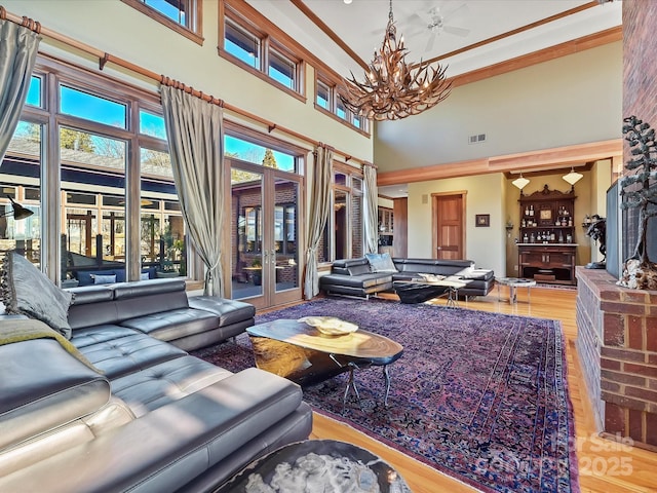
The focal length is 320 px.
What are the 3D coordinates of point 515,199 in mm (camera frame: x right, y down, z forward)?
(5357, -1335, 9039)

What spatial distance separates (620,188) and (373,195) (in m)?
5.81

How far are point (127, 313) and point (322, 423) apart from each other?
6.93ft

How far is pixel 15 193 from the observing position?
115 inches

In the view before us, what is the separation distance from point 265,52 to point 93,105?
3008 mm

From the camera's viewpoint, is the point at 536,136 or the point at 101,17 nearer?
the point at 101,17

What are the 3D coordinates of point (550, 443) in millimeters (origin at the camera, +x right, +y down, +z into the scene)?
(1248, 1104, 1775)

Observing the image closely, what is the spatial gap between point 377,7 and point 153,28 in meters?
3.39

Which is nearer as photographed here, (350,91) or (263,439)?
(263,439)

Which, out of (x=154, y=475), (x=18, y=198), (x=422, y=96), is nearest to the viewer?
(x=154, y=475)

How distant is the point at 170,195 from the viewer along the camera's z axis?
406 centimetres

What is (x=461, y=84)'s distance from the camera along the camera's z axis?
7562 mm

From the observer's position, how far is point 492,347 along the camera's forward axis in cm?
329

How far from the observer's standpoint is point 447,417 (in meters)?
2.04

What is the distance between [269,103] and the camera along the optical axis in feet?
17.5

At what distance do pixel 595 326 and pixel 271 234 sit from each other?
437cm

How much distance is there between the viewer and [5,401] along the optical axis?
29.1 inches

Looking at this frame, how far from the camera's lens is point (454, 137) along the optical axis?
7.71 m

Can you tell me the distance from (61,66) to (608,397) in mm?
5123

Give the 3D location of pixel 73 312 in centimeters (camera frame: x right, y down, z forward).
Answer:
(-213, 55, 263)

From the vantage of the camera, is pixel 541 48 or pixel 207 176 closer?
pixel 207 176

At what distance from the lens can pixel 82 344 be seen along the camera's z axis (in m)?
2.19

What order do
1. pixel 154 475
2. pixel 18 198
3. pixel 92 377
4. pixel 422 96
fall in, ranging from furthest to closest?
1. pixel 422 96
2. pixel 18 198
3. pixel 92 377
4. pixel 154 475
